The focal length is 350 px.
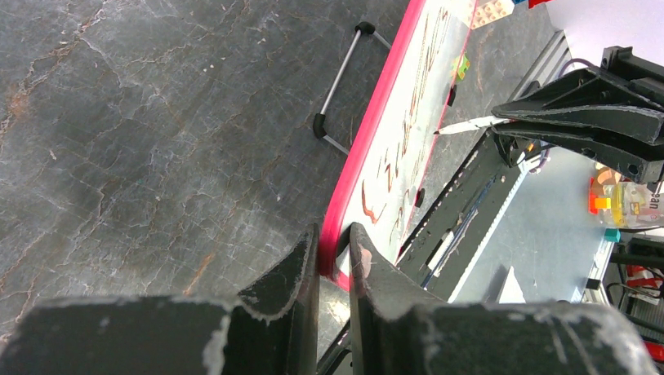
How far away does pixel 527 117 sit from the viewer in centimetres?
29.1

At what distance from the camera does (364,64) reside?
0.412 metres

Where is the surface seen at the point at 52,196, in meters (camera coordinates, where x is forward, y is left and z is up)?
(0.243, 0.191, -0.006)

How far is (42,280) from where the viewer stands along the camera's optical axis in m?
0.239

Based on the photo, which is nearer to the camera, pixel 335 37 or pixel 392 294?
pixel 392 294

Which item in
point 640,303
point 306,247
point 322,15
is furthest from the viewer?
point 640,303

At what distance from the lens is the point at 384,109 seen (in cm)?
13.5

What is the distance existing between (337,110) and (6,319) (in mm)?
317

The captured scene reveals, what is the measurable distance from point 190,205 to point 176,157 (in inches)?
1.62

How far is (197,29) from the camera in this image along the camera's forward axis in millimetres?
301

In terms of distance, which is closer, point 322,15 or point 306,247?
point 306,247

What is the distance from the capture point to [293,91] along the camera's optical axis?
13.99 inches

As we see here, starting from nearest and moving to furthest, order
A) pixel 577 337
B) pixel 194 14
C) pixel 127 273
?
pixel 577 337 < pixel 127 273 < pixel 194 14

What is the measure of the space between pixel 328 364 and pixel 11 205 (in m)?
0.308

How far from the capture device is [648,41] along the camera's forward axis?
0.686 meters

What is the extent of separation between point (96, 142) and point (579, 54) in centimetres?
93.9

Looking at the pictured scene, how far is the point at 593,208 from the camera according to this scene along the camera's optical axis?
0.843 meters

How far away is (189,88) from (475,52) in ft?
1.487

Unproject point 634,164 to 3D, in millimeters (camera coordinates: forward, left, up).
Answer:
(246, -216, 17)

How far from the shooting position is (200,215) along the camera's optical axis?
0.300m

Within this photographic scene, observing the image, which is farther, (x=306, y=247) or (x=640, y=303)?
(x=640, y=303)

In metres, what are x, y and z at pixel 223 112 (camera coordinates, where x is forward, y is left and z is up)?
(0.313, 0.096, 0.067)

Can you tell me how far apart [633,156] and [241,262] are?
12.57 inches
